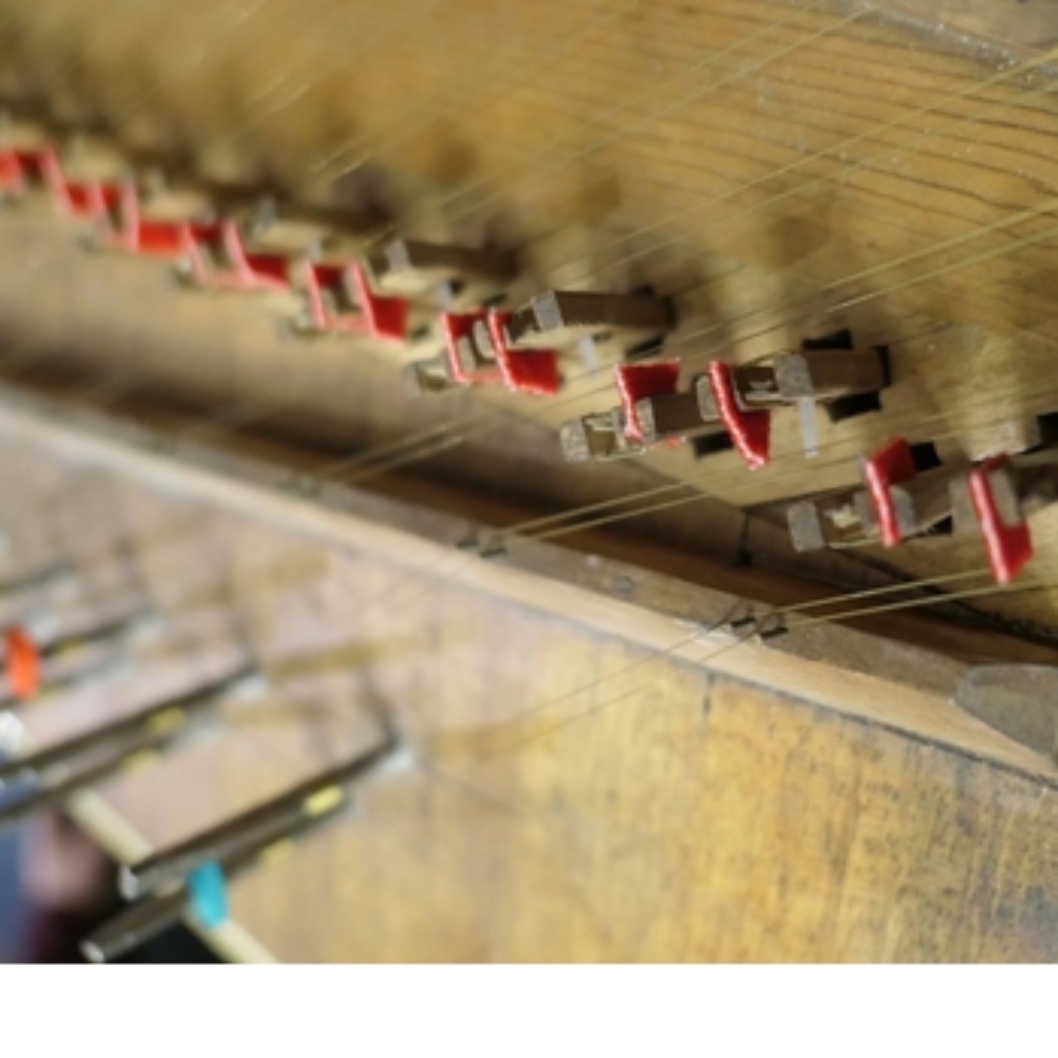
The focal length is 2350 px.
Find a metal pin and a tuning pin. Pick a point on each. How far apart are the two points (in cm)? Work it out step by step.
Metal pin: pixel (253, 826), depth ≈ 21.8 cm
Tuning pin: pixel (107, 738), depth ≈ 23.1 cm
Gap across the image ≈ 1.8 cm
Depth gap = 23.1 - 21.8 = 1.3 cm
Distance = √(gap across the image² + depth gap²) = √(1.8² + 1.3²) = 2.2 cm
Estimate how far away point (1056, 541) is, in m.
0.165
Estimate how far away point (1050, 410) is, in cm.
16.1
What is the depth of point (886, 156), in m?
0.165
